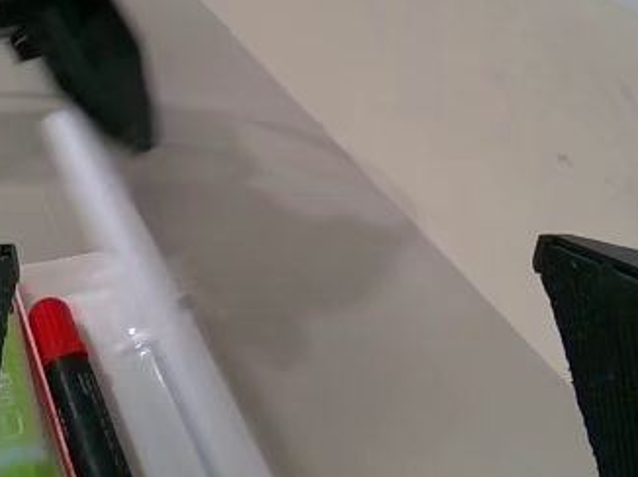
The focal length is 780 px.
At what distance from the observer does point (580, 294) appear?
97 millimetres

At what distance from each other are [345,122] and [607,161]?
18.0cm

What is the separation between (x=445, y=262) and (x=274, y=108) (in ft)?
0.52

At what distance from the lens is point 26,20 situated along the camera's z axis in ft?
0.91

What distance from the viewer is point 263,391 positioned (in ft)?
1.00

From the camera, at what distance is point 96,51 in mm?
281

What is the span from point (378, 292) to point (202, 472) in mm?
133

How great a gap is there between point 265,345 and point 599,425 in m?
0.24

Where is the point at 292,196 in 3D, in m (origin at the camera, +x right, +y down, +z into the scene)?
(-0.015, -0.023, 0.424)

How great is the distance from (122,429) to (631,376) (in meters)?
0.23

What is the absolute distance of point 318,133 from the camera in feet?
1.58

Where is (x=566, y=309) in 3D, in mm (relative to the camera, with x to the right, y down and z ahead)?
(31, 9, 101)

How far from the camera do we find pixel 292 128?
1.574 feet

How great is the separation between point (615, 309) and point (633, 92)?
0.60 m

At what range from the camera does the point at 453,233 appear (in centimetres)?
43.5

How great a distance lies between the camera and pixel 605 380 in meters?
0.09

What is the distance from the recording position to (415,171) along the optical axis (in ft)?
1.56

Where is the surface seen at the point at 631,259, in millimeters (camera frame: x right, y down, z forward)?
(34, 2, 90)
